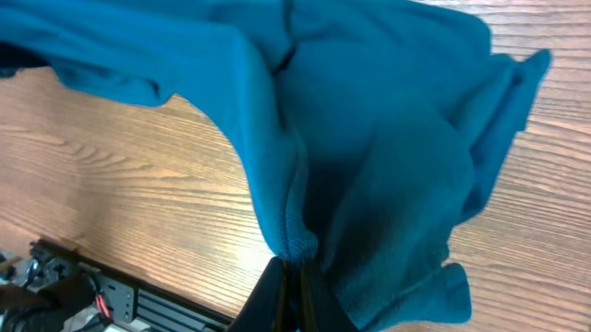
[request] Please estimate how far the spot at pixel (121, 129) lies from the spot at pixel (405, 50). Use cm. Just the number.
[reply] 42.9
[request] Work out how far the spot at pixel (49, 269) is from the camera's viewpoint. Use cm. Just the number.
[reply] 52.9
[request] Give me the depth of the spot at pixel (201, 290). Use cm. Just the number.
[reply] 47.5
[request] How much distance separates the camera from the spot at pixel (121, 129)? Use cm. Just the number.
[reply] 47.5
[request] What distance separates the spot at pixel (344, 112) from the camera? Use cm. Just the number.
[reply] 34.1
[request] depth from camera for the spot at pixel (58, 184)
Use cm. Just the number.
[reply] 53.8
